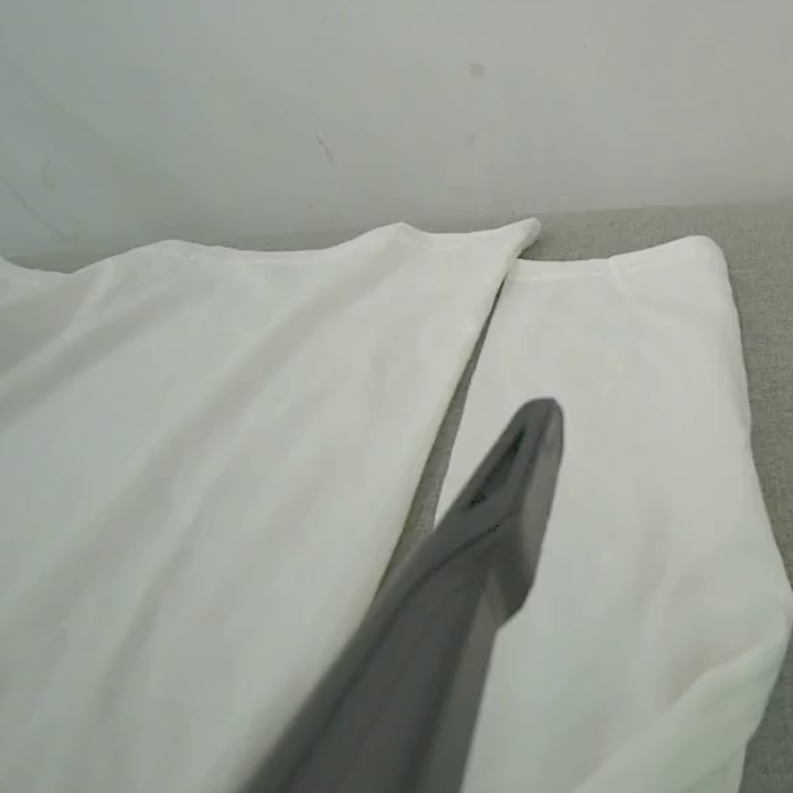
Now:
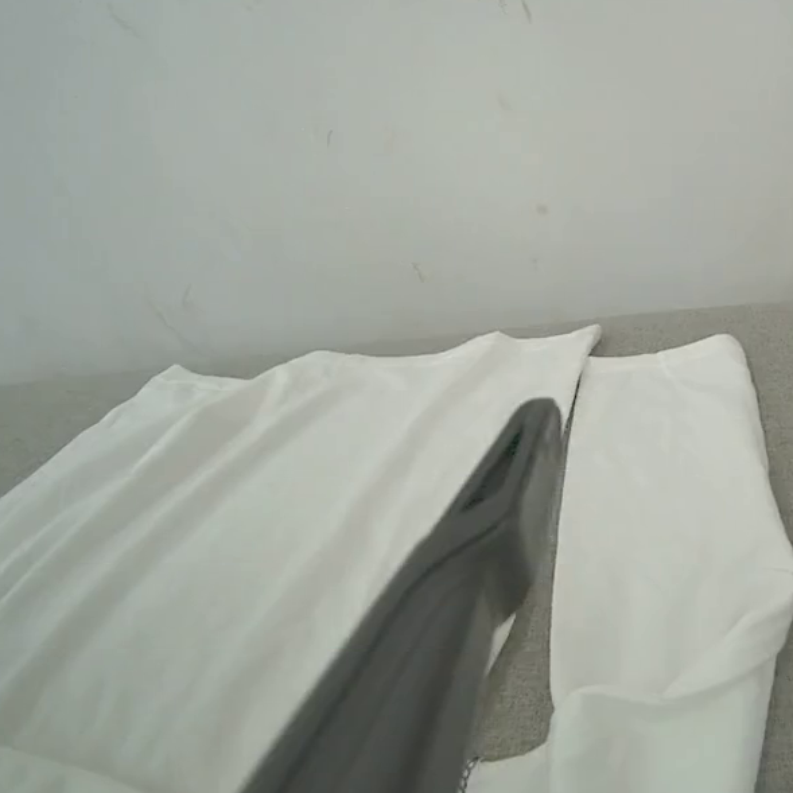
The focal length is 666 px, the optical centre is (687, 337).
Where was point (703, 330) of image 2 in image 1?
[674, 230]
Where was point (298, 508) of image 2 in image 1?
[88, 454]
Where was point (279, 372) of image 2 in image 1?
[109, 266]
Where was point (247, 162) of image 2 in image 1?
out of view
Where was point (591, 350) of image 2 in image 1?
[523, 251]
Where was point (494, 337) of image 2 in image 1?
[397, 229]
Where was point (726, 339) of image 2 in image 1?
[702, 243]
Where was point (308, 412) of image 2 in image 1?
[138, 319]
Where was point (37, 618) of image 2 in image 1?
out of view
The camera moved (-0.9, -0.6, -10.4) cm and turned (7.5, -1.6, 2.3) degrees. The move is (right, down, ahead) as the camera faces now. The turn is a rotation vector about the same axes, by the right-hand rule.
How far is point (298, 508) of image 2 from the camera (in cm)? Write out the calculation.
Same point in image 1: (88, 454)
Lens distortion: too large to triangulate
Depth by eye ≈ 33.4 cm
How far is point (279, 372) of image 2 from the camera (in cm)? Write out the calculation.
Same point in image 1: (109, 266)
Lens distortion: too large to triangulate
Depth by eye ≈ 43.9 cm
